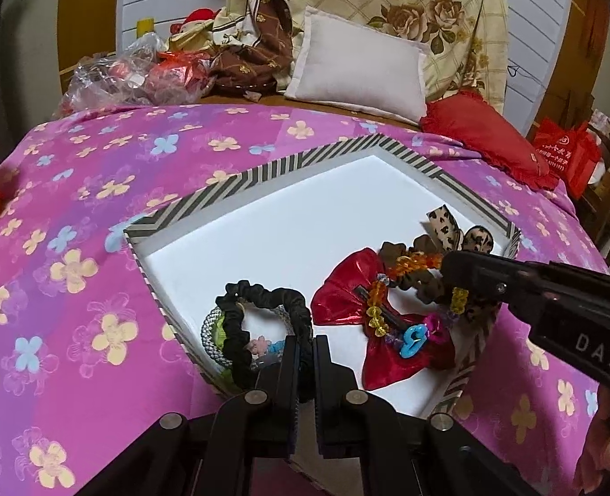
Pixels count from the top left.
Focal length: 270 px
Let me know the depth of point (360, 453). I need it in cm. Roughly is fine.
Close to 6 cm.
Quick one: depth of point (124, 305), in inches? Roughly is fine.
It's roughly 6 in from the lens.
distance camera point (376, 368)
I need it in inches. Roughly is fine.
Approximately 6 in.
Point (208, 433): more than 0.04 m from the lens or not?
yep
